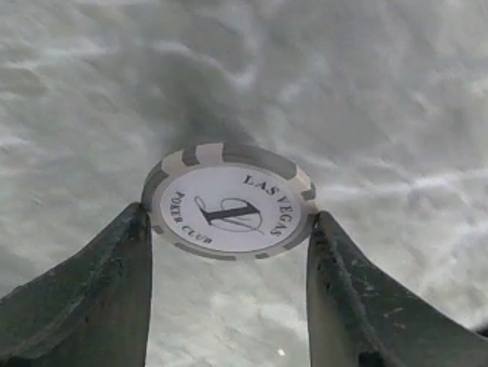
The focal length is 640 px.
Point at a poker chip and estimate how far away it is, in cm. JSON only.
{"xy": [225, 193], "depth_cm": 14.0}
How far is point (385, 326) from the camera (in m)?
0.08
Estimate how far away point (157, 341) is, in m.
0.22
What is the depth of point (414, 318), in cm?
8.5
